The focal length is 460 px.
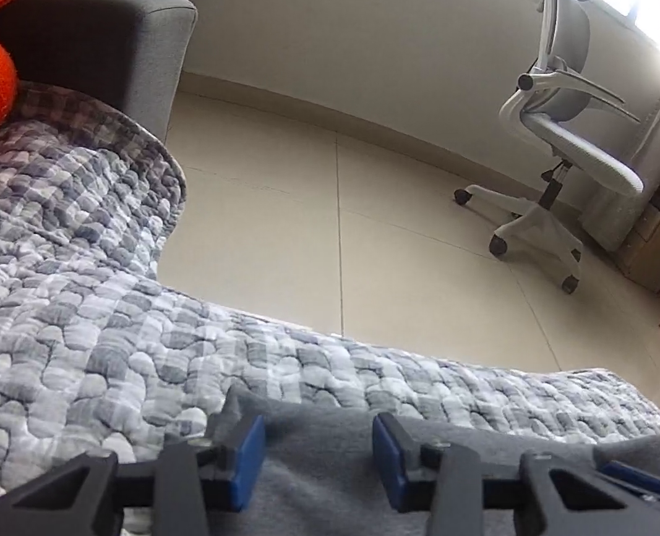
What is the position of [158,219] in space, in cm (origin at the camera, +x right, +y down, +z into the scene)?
(-16.5, -5.0, 42.7)

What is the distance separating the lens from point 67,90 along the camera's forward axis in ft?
1.27

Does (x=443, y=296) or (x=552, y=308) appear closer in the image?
(x=443, y=296)

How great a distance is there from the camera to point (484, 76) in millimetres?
1795

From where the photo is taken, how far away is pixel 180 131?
1465 mm

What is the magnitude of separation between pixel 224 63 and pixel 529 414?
1862mm

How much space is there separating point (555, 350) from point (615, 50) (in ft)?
4.82

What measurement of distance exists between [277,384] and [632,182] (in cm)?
150.8

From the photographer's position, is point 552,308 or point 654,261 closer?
point 552,308

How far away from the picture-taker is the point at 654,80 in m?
1.66

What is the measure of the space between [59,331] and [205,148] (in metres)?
1.32

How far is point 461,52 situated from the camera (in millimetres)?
1742

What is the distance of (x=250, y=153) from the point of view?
1482 mm

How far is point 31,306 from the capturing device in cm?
19.8

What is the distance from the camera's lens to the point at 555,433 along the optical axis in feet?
0.83

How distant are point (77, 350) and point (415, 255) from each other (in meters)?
1.15

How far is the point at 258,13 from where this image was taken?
1653 millimetres

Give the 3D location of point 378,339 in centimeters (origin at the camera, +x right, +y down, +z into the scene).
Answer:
(10.0, 14.4, 93.2)

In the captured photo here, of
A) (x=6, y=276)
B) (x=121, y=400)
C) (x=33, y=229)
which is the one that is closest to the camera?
(x=121, y=400)

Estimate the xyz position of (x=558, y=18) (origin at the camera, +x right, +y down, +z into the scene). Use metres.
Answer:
(0.736, -0.827, 1.211)

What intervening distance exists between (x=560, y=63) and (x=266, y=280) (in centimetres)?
115.9

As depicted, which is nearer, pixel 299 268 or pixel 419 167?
pixel 299 268

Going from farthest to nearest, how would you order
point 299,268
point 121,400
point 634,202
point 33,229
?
point 634,202 → point 299,268 → point 33,229 → point 121,400
